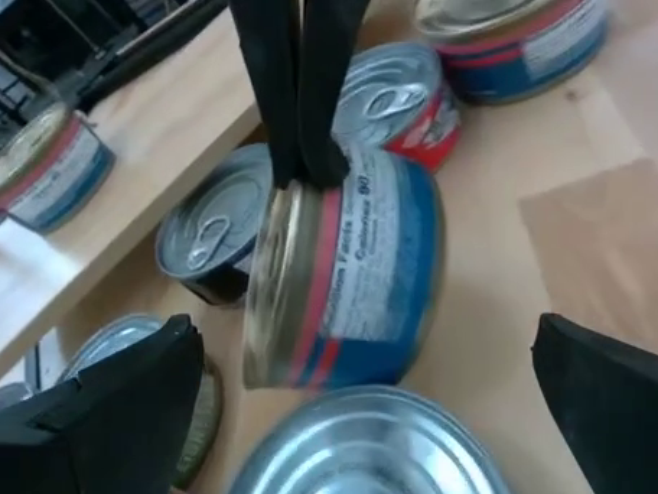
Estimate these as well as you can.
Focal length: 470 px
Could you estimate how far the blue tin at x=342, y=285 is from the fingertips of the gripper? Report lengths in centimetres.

1.6 centimetres

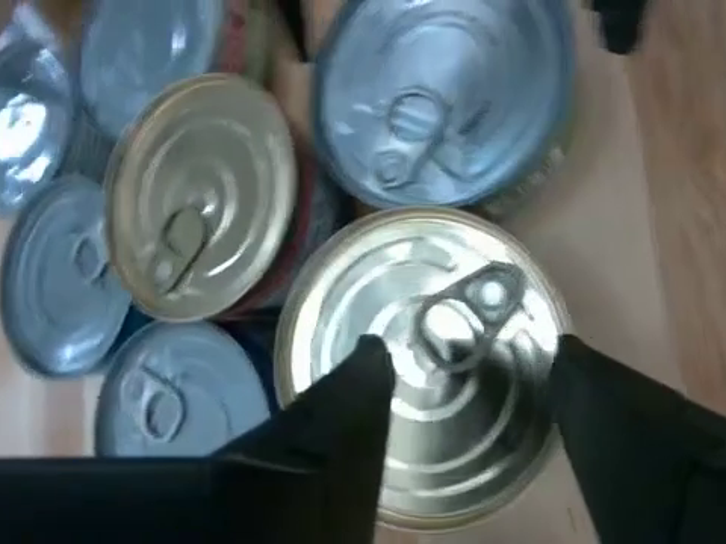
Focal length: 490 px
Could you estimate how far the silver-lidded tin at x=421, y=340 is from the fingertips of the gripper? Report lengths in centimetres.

2.3 centimetres

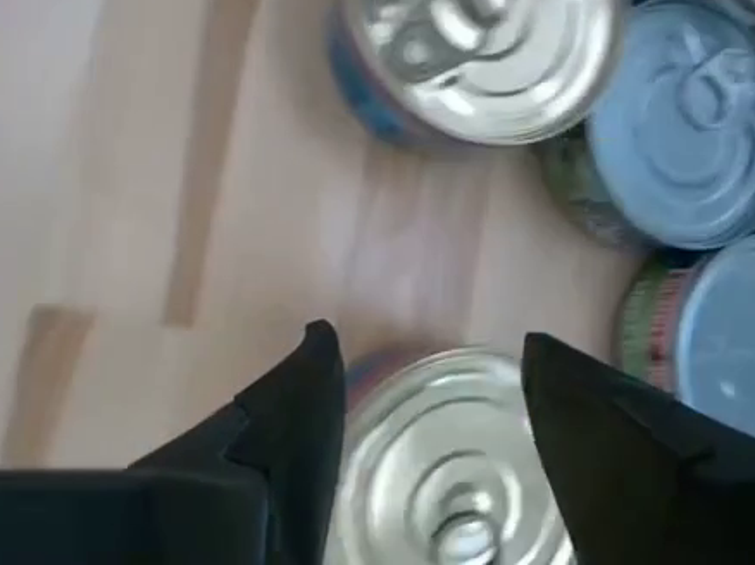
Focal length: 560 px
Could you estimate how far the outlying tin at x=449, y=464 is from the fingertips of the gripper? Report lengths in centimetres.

5.9 centimetres

